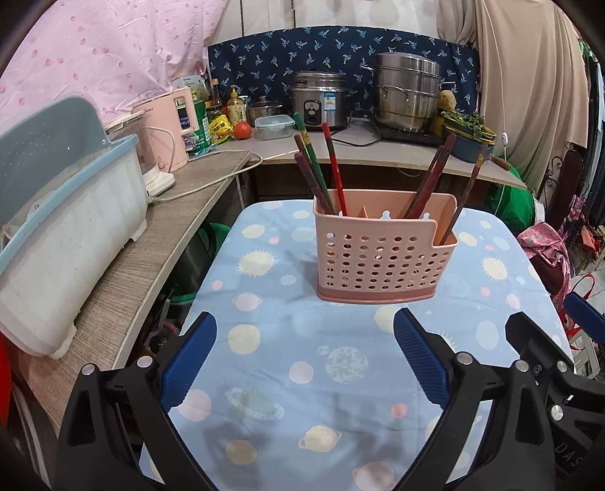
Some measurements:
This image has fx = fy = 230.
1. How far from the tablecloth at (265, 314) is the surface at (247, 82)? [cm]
approximately 122.0 cm
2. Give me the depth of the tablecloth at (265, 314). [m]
approximately 0.322 m
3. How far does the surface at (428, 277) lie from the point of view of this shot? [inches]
approximately 11.4 in
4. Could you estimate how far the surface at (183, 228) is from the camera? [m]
approximately 0.381 m
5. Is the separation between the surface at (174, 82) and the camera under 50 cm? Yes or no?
no
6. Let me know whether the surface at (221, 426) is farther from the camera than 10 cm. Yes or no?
yes
